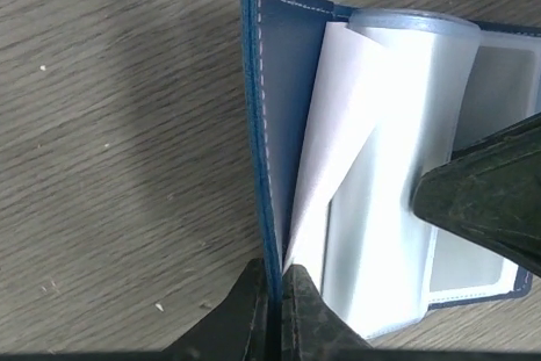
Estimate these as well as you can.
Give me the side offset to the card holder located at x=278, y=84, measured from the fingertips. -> right by 0.1 inches
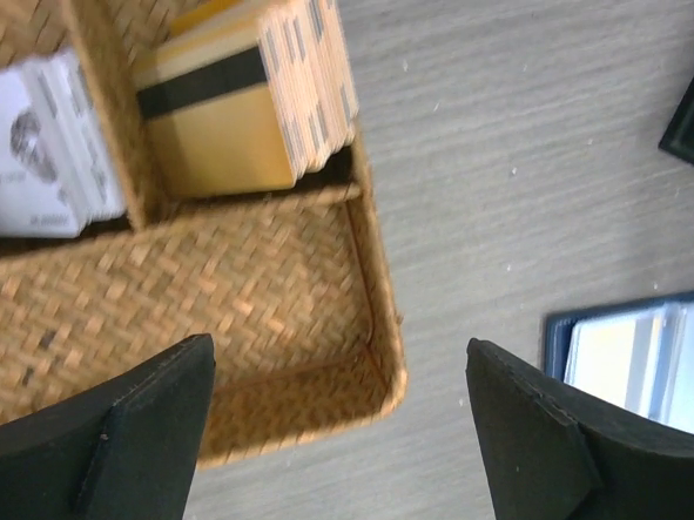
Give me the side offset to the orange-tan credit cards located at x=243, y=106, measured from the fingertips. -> left by 1.3 inches
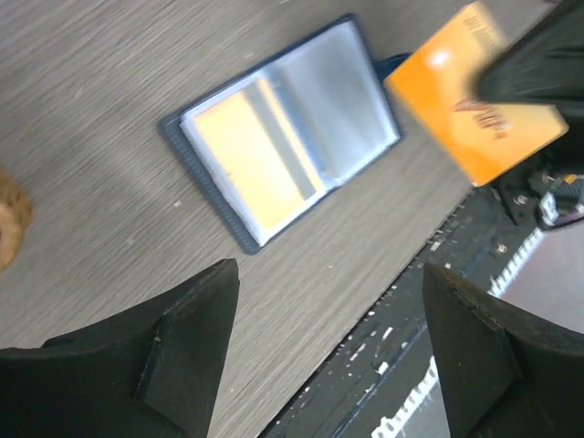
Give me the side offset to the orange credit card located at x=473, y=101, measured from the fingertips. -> right by 3.0 inches
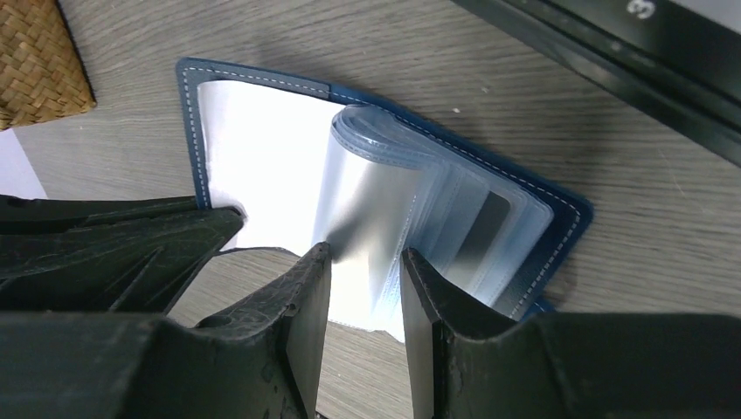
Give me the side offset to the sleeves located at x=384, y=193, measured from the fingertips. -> right by 0.3 inches
